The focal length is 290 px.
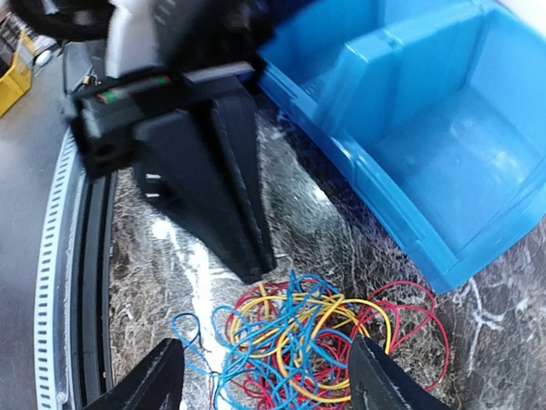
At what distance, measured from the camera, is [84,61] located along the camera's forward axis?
481 mm

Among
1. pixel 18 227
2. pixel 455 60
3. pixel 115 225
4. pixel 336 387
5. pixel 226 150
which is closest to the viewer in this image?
pixel 226 150

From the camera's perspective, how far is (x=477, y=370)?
165 mm

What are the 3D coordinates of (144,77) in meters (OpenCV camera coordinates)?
(-0.049, -0.052, 0.105)

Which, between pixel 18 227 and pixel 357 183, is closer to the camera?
pixel 357 183

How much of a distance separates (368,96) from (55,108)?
1.719 ft

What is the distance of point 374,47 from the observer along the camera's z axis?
0.557 ft

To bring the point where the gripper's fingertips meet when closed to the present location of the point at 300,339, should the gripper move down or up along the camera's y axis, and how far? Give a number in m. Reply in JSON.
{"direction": "down", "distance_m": 0.047}

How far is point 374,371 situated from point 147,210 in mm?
267

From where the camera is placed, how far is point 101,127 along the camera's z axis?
0.299 ft

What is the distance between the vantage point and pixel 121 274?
0.261m

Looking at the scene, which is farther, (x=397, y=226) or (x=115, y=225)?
(x=115, y=225)

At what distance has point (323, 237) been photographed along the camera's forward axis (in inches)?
9.43

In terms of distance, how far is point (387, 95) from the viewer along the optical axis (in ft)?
0.677

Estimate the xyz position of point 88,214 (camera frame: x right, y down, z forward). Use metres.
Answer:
(-0.208, 0.011, 0.301)

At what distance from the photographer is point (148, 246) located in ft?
0.880

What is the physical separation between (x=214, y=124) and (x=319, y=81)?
0.238 meters

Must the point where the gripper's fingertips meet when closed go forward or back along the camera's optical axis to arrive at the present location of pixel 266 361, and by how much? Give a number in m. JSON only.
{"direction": "forward", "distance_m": 0.107}

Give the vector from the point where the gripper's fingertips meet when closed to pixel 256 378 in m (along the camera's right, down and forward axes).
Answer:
(-0.007, 0.081, 0.105)

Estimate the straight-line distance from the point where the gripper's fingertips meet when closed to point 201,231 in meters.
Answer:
0.063

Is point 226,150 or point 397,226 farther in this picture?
point 397,226

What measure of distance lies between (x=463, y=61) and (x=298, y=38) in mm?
187

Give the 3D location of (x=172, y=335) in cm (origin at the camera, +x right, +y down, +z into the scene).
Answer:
(-7.9, 11.1, 22.7)

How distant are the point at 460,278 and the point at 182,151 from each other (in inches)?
6.56

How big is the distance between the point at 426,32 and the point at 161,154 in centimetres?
20.7

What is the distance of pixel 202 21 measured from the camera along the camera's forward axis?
0.204 feet

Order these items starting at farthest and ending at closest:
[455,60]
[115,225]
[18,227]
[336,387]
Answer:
[18,227] > [115,225] > [455,60] > [336,387]
